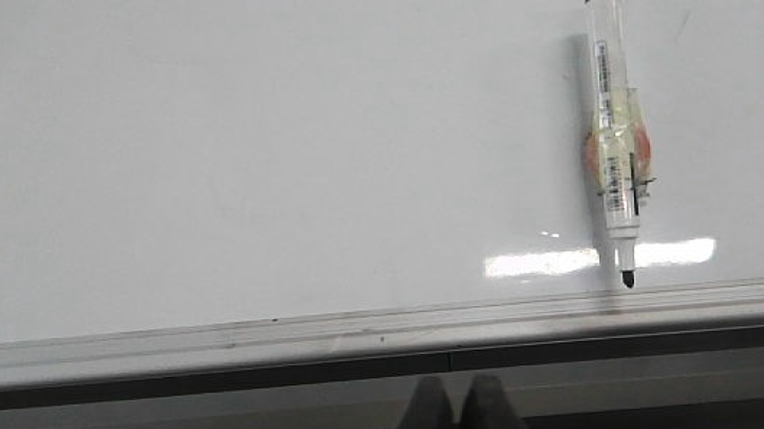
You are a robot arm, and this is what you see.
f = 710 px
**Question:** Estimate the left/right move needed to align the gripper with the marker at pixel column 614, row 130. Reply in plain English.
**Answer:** To be in line with the marker at pixel column 614, row 130, the fingertips should slide 7.2 cm right.

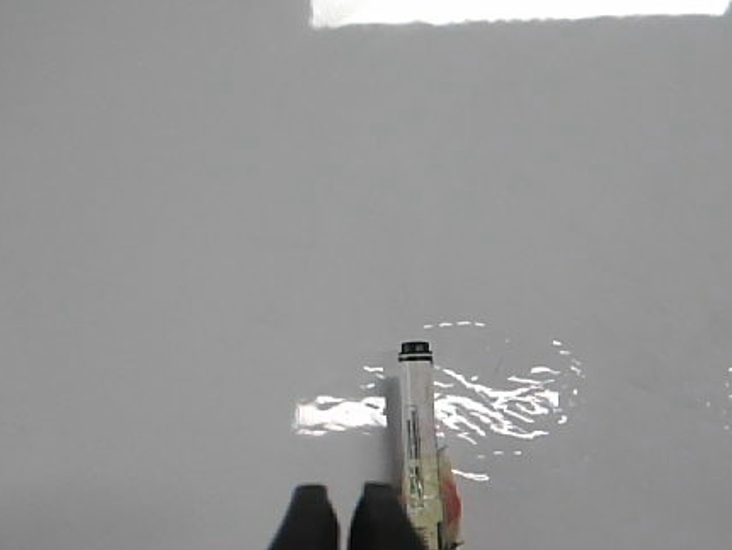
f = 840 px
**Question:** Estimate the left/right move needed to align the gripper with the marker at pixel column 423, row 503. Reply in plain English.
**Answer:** To be in line with the marker at pixel column 423, row 503, the fingertips should slide 3.8 cm right.

